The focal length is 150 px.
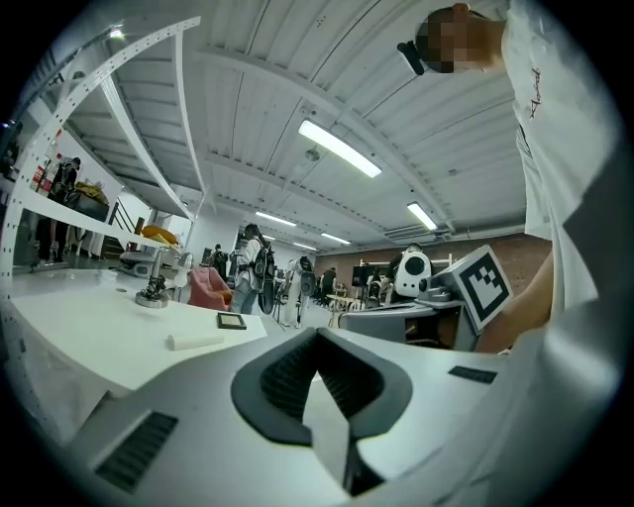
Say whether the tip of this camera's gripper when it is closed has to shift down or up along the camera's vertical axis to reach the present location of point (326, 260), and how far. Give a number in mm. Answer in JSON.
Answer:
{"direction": "down", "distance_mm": 275}

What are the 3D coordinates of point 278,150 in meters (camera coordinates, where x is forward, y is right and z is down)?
(2.056, -0.587, -1.614)

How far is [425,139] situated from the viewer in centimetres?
134.2

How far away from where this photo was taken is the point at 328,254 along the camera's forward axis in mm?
5499

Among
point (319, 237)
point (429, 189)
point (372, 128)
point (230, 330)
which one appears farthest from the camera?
point (319, 237)

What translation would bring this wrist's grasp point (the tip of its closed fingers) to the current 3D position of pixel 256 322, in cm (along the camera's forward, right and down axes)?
(50.8, -28.1, 26.8)

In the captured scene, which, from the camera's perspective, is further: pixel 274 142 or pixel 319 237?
pixel 319 237

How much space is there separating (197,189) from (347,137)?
2077mm

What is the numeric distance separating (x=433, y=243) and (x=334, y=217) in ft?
9.803

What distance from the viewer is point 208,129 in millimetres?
1596

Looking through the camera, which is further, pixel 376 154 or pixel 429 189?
pixel 429 189

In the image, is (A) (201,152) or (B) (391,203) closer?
(A) (201,152)

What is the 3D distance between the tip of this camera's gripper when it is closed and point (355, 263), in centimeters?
497.6

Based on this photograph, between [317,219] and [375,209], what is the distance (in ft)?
5.870

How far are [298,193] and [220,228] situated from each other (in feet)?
10.353

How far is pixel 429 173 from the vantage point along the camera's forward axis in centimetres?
186.2

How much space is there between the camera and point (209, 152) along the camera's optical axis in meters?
2.083

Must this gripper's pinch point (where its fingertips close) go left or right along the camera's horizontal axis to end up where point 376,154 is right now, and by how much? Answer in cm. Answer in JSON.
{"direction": "right", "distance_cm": 86.0}

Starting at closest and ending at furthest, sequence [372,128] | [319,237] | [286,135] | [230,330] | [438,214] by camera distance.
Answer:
[230,330] < [372,128] < [286,135] < [438,214] < [319,237]

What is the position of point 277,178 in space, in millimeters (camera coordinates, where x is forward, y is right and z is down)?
(2755, -761, -1464)

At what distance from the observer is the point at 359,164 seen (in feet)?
5.463

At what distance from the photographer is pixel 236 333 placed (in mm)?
461

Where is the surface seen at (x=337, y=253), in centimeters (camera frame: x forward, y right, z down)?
(533.2, 76.3, 7.2)

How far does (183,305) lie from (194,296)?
4.131 ft

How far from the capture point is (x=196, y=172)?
1180 mm

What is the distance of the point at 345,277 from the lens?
4867 millimetres

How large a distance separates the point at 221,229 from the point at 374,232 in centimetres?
483.8
